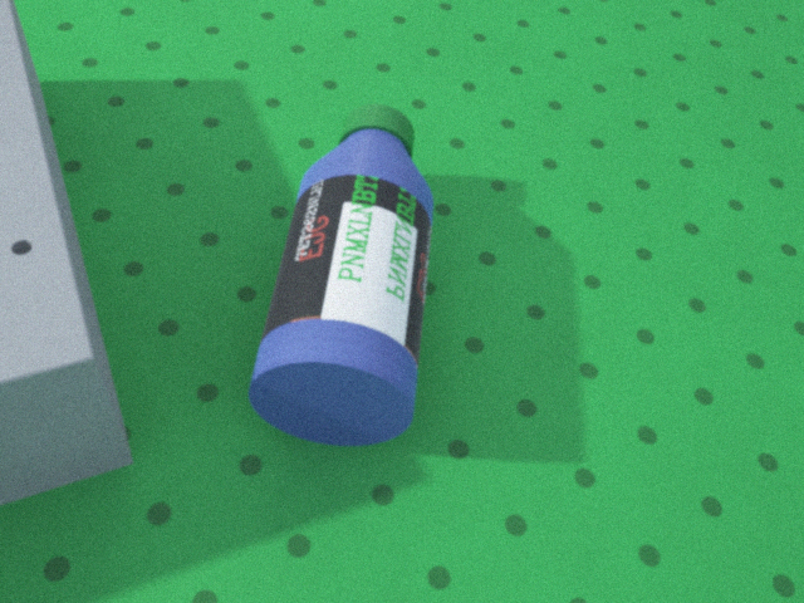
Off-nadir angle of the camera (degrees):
37 deg
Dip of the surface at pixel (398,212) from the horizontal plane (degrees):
29 deg
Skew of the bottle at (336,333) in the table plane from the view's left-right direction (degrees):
85 deg
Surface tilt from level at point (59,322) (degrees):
0 deg
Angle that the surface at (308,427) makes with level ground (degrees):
90 deg
